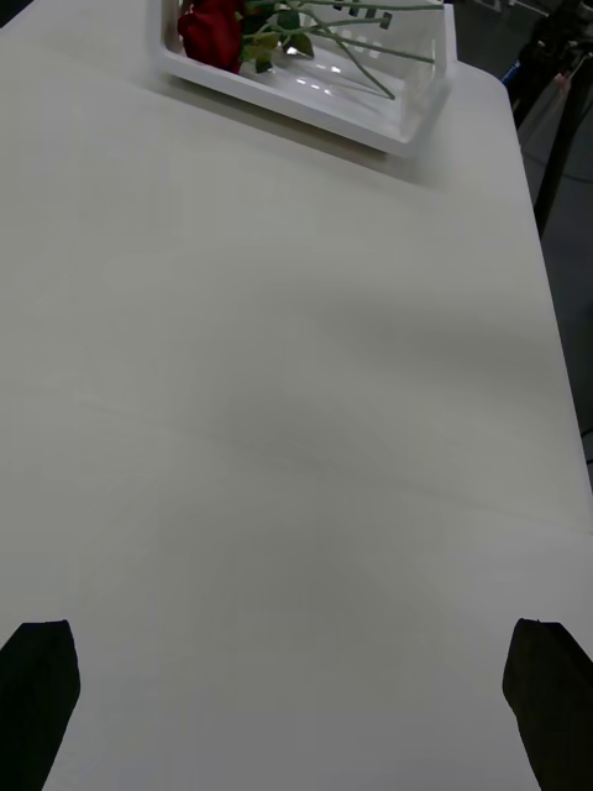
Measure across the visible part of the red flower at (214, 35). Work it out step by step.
Actual span: about 7.2 cm
Edge pixels: (180, 34), (239, 36)
Span in the image = sqrt((239 - 180)^2 + (36 - 34)^2) = 59 px
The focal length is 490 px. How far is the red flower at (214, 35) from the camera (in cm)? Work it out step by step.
Distance from the camera = focal length * actual span / span in the image = 490 * 7.2 / 59 = 59.8 cm
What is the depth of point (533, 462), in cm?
45.0
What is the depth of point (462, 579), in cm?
37.4
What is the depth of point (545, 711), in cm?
8.9
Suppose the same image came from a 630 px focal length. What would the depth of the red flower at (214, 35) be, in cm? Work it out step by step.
Distance from the camera = focal length * actual span / span in the image = 630 * 7.2 / 59 = 76.9 cm
